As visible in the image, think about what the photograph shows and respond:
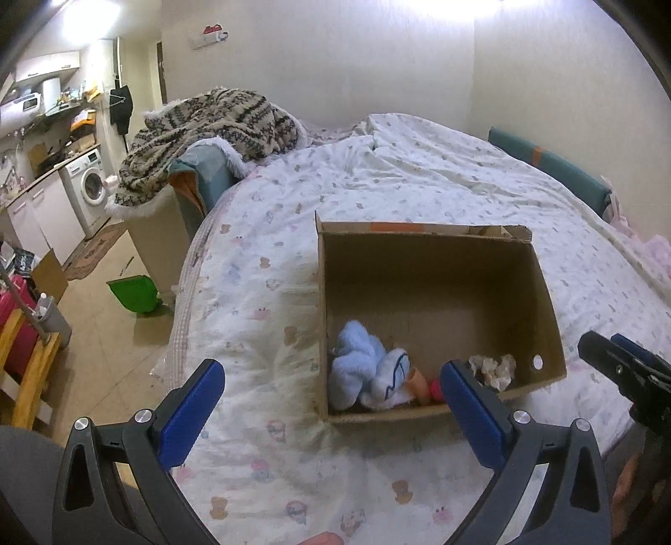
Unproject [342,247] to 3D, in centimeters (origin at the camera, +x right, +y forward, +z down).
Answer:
(1.1, 28.3, -4.2)

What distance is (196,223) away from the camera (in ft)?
1.638

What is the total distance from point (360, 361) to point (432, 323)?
0.152 m

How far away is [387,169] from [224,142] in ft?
1.869

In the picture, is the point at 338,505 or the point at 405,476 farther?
the point at 405,476

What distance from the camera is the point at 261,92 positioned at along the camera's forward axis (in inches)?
48.58

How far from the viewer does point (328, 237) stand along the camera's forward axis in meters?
0.268

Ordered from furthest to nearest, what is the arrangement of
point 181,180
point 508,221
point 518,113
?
point 518,113 > point 508,221 > point 181,180

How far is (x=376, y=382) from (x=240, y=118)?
2.802 feet

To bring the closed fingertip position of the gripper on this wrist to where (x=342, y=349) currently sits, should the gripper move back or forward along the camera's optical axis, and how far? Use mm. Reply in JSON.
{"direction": "forward", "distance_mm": 116}

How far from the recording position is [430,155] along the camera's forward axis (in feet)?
3.504

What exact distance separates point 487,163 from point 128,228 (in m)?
1.517

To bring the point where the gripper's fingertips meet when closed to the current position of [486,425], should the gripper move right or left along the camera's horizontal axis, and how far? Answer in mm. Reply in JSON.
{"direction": "right", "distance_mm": 50}

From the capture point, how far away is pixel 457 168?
97.2 cm

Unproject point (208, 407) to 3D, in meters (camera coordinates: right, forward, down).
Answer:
(-0.050, 0.088, 0.050)

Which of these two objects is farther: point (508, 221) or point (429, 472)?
point (508, 221)

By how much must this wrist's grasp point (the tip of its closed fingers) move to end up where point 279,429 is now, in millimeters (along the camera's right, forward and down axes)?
(-56, 111, 118)

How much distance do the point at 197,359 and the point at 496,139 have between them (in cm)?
176.6

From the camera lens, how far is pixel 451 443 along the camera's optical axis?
232mm

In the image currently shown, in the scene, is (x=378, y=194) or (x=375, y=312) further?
(x=378, y=194)

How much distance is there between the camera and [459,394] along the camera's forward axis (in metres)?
0.087

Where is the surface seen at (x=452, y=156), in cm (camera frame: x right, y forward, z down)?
(57.9, 104.1, -62.5)

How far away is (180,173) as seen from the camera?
0.412 m

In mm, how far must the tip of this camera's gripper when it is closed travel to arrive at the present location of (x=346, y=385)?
104

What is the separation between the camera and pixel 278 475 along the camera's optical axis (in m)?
0.211

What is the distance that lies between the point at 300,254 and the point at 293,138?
2.362 feet

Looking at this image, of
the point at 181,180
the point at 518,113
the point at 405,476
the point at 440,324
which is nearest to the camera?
the point at 405,476
